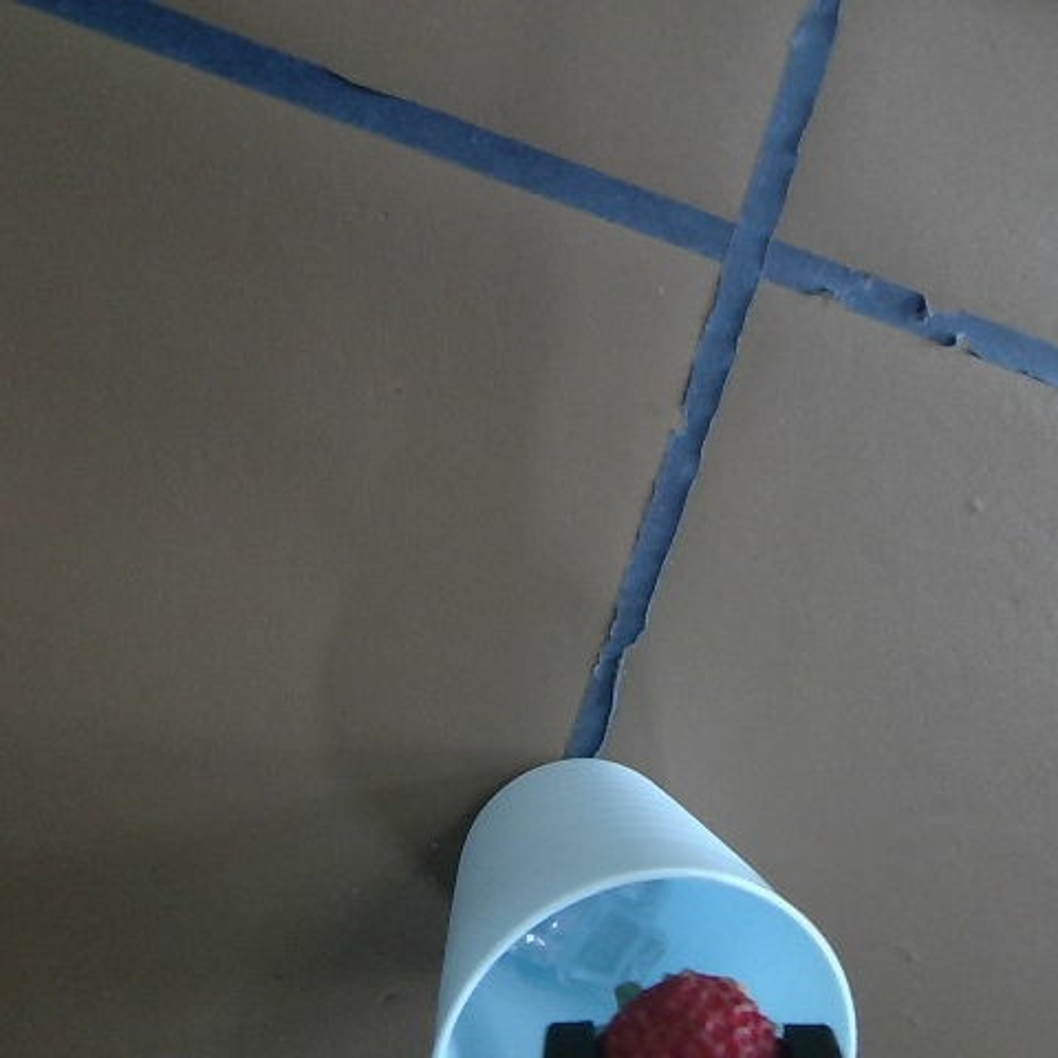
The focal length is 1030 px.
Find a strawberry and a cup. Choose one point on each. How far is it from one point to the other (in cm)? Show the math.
Strawberry: at (693, 1015), depth: about 14.6 cm
Cup: at (585, 849), depth: about 19.0 cm
Difference in the image plane: about 2.0 cm
Depth difference = 19.0 - 14.6 = 4.4 cm
Distance = sqrt(difference in the image plane^2 + depth difference^2) = sqrt(2.0^2 + 4.4^2) = 4.8 cm
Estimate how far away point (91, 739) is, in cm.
23.4
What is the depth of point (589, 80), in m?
0.234
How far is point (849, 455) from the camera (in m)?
0.259
